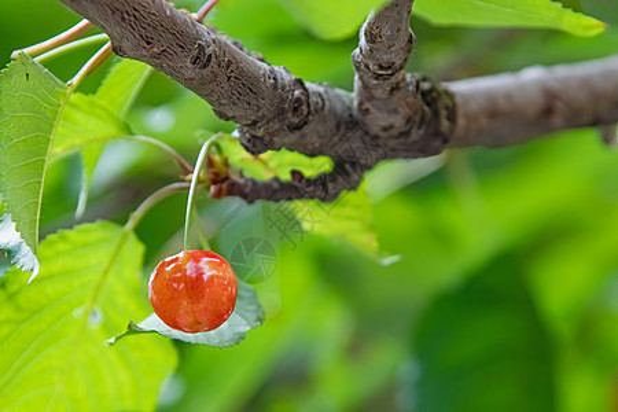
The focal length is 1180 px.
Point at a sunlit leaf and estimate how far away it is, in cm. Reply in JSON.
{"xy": [99, 118], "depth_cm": 29.6}
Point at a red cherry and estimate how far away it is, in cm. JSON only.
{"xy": [192, 291], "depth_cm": 24.1}
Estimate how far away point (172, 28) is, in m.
0.22
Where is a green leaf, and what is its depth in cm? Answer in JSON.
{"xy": [305, 212], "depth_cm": 31.7}
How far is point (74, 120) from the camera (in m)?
0.29
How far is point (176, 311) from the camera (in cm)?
24.1
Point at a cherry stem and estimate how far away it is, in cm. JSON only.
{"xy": [195, 186], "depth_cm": 26.6}
